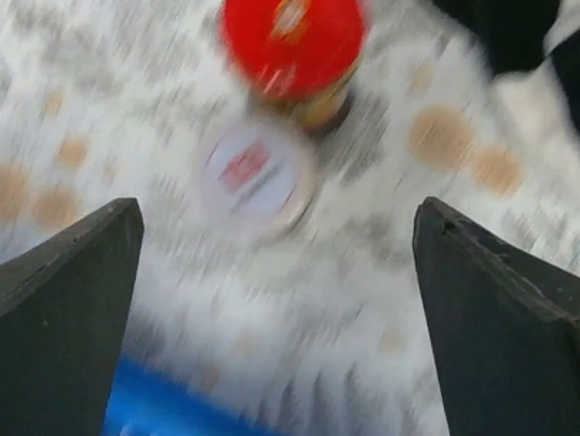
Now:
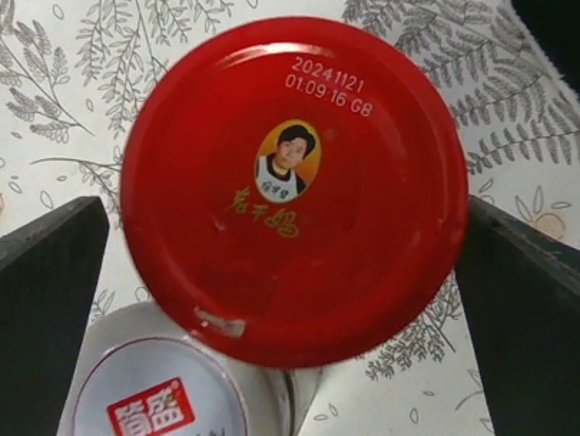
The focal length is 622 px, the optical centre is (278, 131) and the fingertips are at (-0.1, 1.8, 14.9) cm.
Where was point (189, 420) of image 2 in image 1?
[267, 160]
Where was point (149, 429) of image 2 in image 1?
[249, 169]
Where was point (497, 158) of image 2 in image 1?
[385, 45]
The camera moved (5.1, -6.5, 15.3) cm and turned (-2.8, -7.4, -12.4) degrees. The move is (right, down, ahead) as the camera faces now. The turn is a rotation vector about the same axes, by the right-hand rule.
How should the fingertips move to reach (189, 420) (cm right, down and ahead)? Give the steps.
In image 1: (267, 160)
Lens distortion: small
Without the rotation = (267, 160) rotated by (2.8, 7.4, 12.4) degrees = (344, 136)
Shift in y = 136 - 420 = -284 px
Pixels from centre = 136 - 131 = 5 px
Depth = (focal length * move down - pixels from centre * move ahead) / shift = (622 * (-6.5) - 5 * 15.3) / (-284) = (-4043 - 76.5) / (-284) = -4119.5 / (-284) = 14.5 cm
Right of the camera = (x - centre x) * depth / focal length = (189 - 278) * 14.5 / 622 = -2.1 cm
Down from the camera = (y - centre y) * depth / focal length = (420 - 131) * 14.5 / 622 = 6.7 cm
From the fingertips = (right, down, depth) - fingertips = (-2.1, 6.7, 14.5) - (-0.1, 1.8, 14.9) = (-2.0, 4.9, -0.4) cm
Between the fingers? no
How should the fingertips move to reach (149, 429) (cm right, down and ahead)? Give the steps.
In image 1: (249, 169)
Lens distortion: small
Without the rotation = (249, 169) rotated by (2.8, 7.4, 12.4) degrees = (325, 140)
Shift in y = 140 - 429 = -289 px
Pixels from centre = 140 - 131 = 9 px
Depth = (focal length * move down - pixels from centre * move ahead) / shift = (622 * (-6.5) - 9 * 15.3) / (-289) = (-4043 - 137.7) / (-289) = -4180.7 / (-289) = 14.5 cm
Right of the camera = (x - centre x) * depth / focal length = (149 - 278) * 14.5 / 622 = -3.0 cm
Down from the camera = (y - centre y) * depth / focal length = (429 - 131) * 14.5 / 622 = 6.9 cm
From the fingertips = (right, down, depth) - fingertips = (-3.0, 6.9, 14.5) - (-0.1, 1.8, 14.9) = (-2.9, 5.1, -0.4) cm
Between the fingers? no
